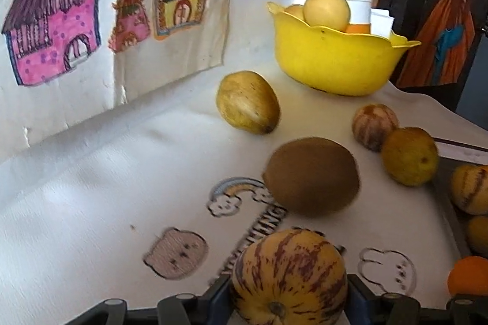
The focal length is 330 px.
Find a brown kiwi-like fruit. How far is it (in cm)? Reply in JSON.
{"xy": [312, 175], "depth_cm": 20.3}
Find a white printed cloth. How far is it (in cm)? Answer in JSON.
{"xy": [65, 250], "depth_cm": 15.9}
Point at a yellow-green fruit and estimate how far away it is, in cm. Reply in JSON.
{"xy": [248, 102], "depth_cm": 27.5}
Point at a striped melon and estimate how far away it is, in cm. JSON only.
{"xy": [290, 290], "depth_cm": 12.2}
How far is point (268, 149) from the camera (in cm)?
28.6
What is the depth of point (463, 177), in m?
0.253
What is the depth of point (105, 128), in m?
0.239
